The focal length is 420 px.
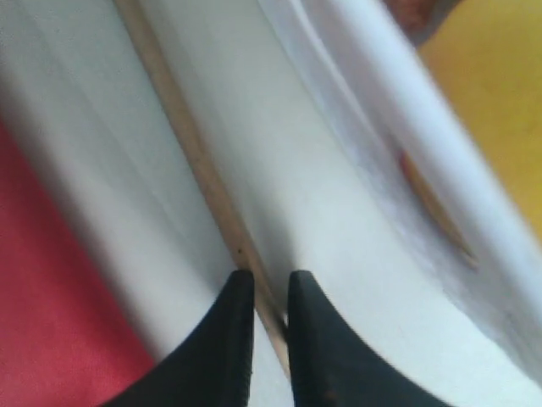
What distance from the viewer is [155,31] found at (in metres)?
0.117

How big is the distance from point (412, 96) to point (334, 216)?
4.0 centimetres

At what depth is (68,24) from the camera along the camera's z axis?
118 mm

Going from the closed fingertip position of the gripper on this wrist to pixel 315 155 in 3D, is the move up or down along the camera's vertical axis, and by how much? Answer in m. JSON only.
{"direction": "up", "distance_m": 0.043}

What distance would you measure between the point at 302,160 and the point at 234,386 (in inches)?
2.68

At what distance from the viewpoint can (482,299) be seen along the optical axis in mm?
118

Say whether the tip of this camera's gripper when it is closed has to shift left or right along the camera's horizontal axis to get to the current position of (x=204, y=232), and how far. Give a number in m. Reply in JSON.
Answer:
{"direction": "left", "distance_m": 0.021}

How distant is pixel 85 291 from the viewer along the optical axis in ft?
0.386

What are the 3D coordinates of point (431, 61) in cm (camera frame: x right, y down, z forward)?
(4.1, -3.2, 10.6)

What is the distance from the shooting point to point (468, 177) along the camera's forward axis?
0.109m

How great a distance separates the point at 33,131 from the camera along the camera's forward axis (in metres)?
0.121

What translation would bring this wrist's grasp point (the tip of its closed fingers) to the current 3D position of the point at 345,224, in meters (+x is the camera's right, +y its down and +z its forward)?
(0.021, -0.023, 0.003)

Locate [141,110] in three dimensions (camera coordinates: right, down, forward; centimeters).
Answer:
(-3.7, -2.2, 11.9)

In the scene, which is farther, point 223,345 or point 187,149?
point 187,149

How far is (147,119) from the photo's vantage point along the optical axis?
4.69 inches

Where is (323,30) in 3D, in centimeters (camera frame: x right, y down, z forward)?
(1.4, -4.2, 11.2)

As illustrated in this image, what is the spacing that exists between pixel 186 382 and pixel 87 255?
6.9cm

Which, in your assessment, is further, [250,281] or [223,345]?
[250,281]

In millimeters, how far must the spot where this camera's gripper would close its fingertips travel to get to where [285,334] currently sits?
9

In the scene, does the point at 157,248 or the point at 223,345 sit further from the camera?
the point at 157,248

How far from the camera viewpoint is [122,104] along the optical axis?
0.390 feet

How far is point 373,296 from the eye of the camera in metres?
0.125

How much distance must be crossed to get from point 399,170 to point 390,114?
0.63 inches

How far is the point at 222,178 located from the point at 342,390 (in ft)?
0.232

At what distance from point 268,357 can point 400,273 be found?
4.6cm
